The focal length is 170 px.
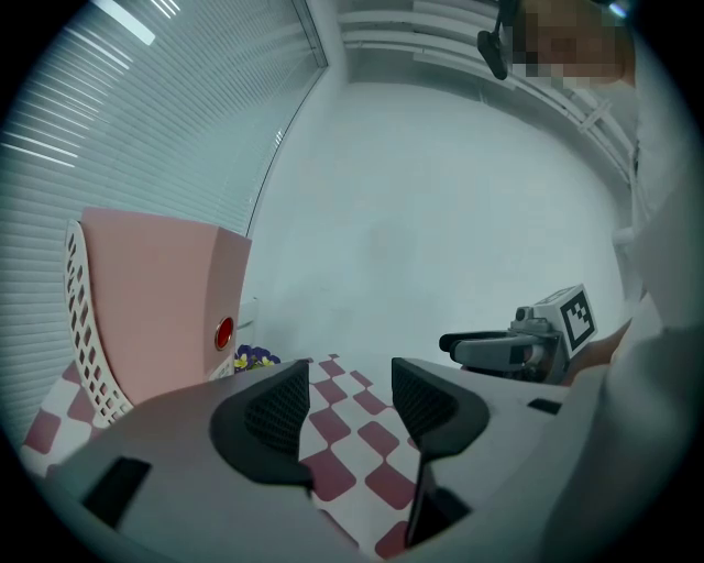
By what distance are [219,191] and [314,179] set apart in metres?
0.540

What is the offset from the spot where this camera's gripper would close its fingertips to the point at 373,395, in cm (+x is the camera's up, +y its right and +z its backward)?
(-27.6, 5.2, -30.5)

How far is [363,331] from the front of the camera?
81.8 cm

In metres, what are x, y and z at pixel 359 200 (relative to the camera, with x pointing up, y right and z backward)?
(0.412, 0.035, -0.816)

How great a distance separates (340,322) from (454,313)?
572 millimetres

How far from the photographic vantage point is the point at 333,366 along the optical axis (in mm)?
522

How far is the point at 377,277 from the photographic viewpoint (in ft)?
2.629

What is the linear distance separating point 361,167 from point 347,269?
0.574 metres

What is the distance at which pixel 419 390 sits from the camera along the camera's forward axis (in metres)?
0.068

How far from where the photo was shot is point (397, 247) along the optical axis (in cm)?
78.2

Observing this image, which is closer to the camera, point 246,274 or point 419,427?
point 419,427

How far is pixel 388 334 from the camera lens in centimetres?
79.0

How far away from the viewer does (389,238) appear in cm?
78.9

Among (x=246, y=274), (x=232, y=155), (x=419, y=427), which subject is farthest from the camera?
(x=246, y=274)

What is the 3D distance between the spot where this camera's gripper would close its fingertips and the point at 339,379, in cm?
42.7

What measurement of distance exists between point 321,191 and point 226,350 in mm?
915

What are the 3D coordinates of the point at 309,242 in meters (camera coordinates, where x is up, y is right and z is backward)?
(0.200, -0.229, -0.862)

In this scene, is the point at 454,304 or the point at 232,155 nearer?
the point at 232,155

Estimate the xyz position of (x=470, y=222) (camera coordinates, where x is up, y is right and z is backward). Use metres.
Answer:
(0.284, 0.585, -0.701)

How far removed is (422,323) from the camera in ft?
2.470

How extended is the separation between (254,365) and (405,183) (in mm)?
948

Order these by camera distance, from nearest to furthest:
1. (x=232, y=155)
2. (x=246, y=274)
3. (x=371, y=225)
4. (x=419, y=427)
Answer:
1. (x=419, y=427)
2. (x=232, y=155)
3. (x=246, y=274)
4. (x=371, y=225)

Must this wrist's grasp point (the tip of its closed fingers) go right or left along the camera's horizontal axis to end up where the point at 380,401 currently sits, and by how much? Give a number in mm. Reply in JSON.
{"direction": "right", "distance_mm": 67}

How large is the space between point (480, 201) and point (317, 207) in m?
0.867

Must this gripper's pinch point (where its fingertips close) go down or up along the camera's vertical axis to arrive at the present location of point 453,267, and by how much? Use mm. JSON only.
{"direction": "up", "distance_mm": 110}

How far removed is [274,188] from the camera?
2.248 ft
